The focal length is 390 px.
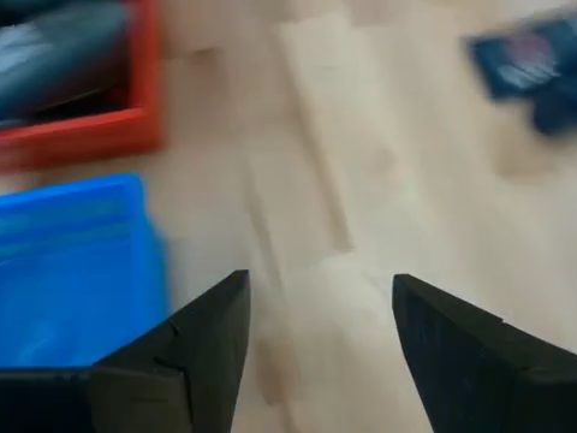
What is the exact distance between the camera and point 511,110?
22.3 cm

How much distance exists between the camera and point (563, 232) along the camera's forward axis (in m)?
0.20

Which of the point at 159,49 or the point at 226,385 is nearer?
the point at 226,385

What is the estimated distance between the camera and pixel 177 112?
9.51 inches

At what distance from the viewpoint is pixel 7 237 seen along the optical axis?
191 mm

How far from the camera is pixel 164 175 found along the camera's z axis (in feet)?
0.74

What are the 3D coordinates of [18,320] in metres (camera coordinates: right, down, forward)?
(-0.140, 0.054, 0.198)

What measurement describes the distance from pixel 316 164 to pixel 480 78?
0.11 m

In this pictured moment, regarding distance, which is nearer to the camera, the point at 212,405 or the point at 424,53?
the point at 212,405

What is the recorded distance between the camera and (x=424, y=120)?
226mm

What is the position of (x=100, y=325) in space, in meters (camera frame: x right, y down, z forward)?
(-0.095, 0.055, 0.195)

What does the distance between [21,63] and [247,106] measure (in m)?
0.12

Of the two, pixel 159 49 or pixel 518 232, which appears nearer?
pixel 518 232

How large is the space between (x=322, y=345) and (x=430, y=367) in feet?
0.35

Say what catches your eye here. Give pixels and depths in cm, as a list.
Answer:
- blue basket (21, 283): 20.6 cm

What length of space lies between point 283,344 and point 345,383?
0.03 meters

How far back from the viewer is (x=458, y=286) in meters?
0.19

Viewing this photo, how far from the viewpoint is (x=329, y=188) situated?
0.707 feet
